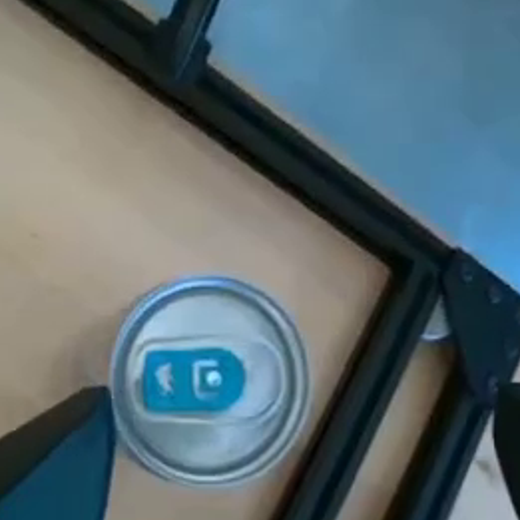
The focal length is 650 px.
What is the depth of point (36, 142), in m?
0.283
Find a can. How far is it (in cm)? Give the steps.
Location: (210, 369)
Endpoints: (209, 277), (209, 485)
Span in pixels = 485 − 277 = 208 px
Physical span ≈ 5.2 cm
Distance = focal length × physical span / span in pixels = 650 × 5.2 / 208 = 16.2 cm
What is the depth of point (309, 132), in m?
0.319
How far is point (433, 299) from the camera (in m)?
0.326
